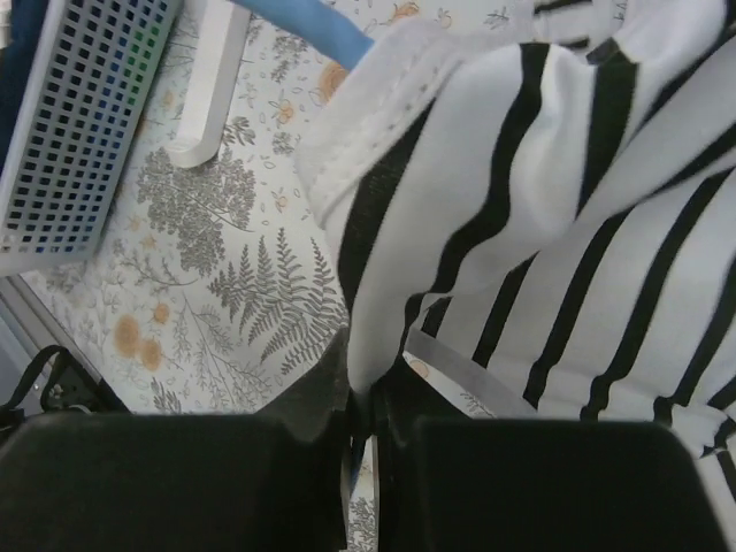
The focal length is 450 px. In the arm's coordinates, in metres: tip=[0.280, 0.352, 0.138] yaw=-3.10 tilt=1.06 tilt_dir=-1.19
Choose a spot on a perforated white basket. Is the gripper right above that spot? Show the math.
Perforated white basket: at (100, 46)
Where the gripper would land: (475, 332)
Offset right in the image ≈ -0.267 m
Offset up in the image ≈ 0.217 m
Image right, in the arm's axes = (cos(yaw), sin(yaw)) = (cos(-3.10), sin(-3.10)) = (-0.999, -0.042)
Image up, in the arm's axes = (-sin(yaw), cos(yaw)) = (0.042, -0.999)
Move = offset right * image right + offset up * image up = -0.267 * (-0.999, -0.042) + 0.217 * (0.042, -0.999) = (0.276, -0.206) m
New position = tip + move = (0.280, 0.352) + (0.276, -0.206) = (0.556, 0.146) m
Length of the move = sqrt(0.276^2 + (-0.206)^2) = 0.344 m
Lined up (within 0.02 m)? 0.344 >= 0.02, so no
